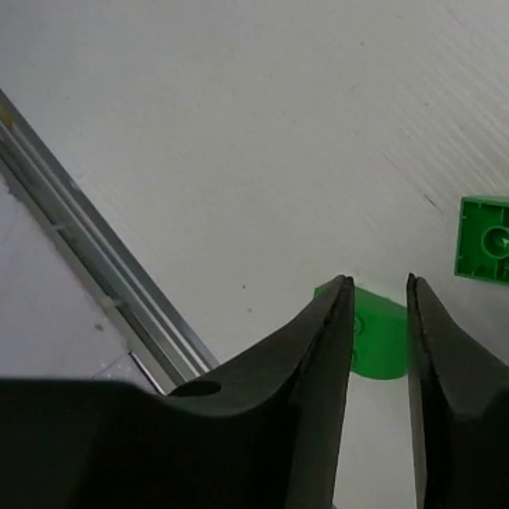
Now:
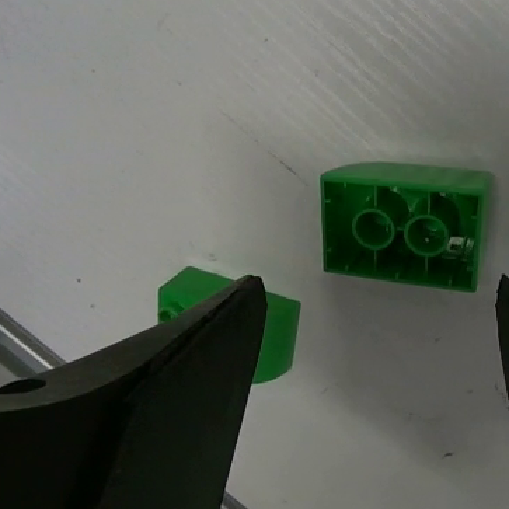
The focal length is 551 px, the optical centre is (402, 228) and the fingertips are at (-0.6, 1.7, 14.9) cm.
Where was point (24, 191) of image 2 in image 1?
[219, 211]
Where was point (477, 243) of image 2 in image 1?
out of view
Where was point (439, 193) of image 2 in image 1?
out of view
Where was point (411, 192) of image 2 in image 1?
out of view
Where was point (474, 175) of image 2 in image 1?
out of view
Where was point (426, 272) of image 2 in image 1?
out of view
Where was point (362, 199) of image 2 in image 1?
[491, 218]
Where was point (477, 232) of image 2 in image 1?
out of view
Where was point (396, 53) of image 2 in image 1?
out of view
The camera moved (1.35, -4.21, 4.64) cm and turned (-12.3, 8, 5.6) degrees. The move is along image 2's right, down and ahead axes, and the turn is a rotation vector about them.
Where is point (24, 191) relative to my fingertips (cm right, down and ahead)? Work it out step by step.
Same point in image 1: (219, 211)
Lens distortion: small
With the camera's turn undone = (219, 211) rotated by (12.3, -8, -5.6) degrees = (115, 109)
Shift in x = 115 − 24 = 91 px
Pixels from centre = 115 − 402 = -287 px
Depth = (focal length × move right − pixels from centre × move ahead) / shift = (551 × 1.35 − (-287) × 4.64) / 91 = (743.85 − (-1331.68)) / 91 = 2075.53 / 91 = 22.8 cm
Right of the camera ≈ -15.9 cm
Down from the camera ≈ -1.6 cm
Offset = (right, down, depth) − fingertips = (-15.9, -1.6, 22.8) − (-0.6, 1.7, 14.9) = (-15.3, -3.3, 7.9) cm
Between the fingers? no
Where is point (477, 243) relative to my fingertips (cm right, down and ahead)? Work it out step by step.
Same point in image 1: out of view, so can't triangulate
Depth ≈ 15.6 cm
Right of the camera = (x − centre x) × depth / focal length = (477 − 402) × 15.6 / 551 = 2.1 cm
Down from the camera = (y − centre y) × depth / focal length = (243 − 228) × 15.6 / 551 = 0.4 cm
Offset = (right, down, depth) − fingertips = (2.1, 0.4, 15.6) − (-0.6, 1.7, 14.9) = (2.7, -1.3, 0.7) cm
Between the fingers? maybe
